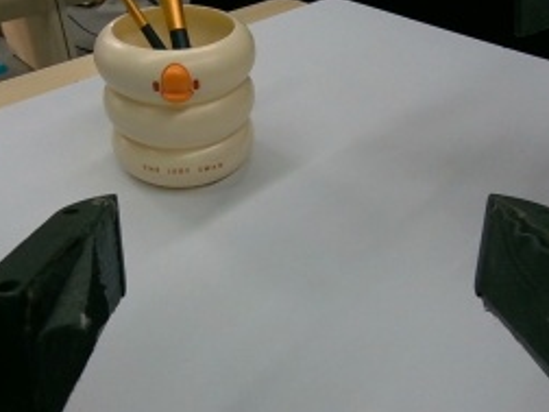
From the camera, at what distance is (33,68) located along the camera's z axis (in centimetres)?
190.0

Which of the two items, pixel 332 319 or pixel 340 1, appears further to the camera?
pixel 340 1

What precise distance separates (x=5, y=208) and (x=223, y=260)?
0.502 feet

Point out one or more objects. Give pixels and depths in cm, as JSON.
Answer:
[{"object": "cup", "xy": [177, 92], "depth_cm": 26.8}]

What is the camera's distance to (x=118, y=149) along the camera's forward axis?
32.2 cm

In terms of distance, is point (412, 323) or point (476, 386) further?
point (412, 323)

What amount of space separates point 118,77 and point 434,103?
295 mm

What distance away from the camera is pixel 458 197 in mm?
339

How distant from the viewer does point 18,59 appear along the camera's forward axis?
197.4cm

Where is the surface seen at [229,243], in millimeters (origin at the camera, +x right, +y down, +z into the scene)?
(-28, 23, 294)

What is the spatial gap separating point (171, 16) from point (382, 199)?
0.631 feet

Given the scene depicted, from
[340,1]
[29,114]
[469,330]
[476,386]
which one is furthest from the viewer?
[340,1]

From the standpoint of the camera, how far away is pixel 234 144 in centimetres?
32.3

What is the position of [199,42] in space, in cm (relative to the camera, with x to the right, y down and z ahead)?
(-5.5, -11.8, 33.7)

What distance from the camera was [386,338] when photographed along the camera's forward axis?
0.248 meters

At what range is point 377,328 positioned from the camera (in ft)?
0.829

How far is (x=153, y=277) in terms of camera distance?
10.65 inches
